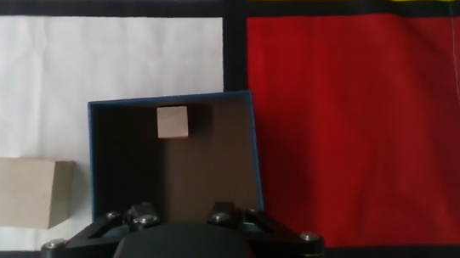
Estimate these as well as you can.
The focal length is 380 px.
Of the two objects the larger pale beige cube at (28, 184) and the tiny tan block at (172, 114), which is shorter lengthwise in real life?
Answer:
the tiny tan block
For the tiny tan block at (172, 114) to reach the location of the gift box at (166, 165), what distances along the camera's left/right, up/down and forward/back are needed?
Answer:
left: 0.7 centimeters, down: 5.3 centimeters and forward: 2.1 centimeters
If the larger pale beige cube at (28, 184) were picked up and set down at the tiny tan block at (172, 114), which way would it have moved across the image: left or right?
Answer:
right
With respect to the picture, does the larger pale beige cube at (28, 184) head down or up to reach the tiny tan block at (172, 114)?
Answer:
up
